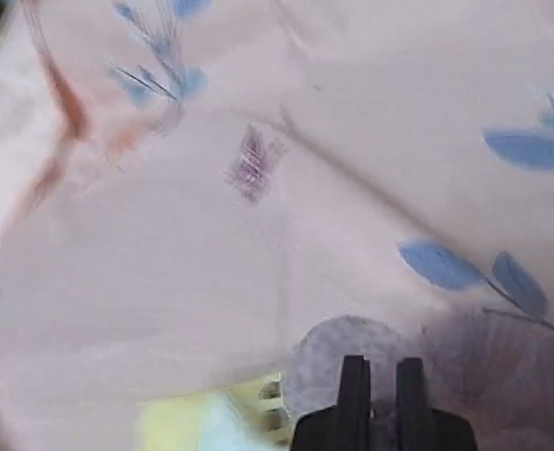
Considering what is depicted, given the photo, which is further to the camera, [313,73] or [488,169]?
[313,73]

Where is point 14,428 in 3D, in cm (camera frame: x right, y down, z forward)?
(-21.3, 14.9, 33.0)

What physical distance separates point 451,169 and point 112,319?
9.98 inches

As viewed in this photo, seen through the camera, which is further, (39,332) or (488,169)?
(39,332)

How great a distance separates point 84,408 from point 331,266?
195 mm

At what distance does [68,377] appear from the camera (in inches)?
13.15

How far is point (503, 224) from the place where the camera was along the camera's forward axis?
0.794 ft

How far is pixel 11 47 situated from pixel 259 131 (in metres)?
0.392

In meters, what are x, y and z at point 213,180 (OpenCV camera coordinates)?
(-0.050, -0.035, 0.387)

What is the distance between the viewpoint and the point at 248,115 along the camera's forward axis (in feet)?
1.365

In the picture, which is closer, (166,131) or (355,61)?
(355,61)

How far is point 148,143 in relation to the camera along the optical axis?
1.550 ft

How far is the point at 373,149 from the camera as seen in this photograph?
1.067ft

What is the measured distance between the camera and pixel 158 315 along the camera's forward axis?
0.326m

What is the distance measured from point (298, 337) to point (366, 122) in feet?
0.545

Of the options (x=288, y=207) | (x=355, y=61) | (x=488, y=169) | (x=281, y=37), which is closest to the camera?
(x=488, y=169)

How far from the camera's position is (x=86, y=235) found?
0.435 metres

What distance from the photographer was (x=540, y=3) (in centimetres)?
33.0

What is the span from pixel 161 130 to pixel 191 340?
248mm

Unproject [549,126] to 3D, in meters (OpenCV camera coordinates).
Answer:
(0.162, -0.063, 0.267)

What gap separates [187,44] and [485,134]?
318 mm

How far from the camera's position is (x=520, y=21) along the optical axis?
33.2 centimetres

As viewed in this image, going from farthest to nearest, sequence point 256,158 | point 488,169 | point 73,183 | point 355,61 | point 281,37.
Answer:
point 73,183, point 281,37, point 355,61, point 256,158, point 488,169
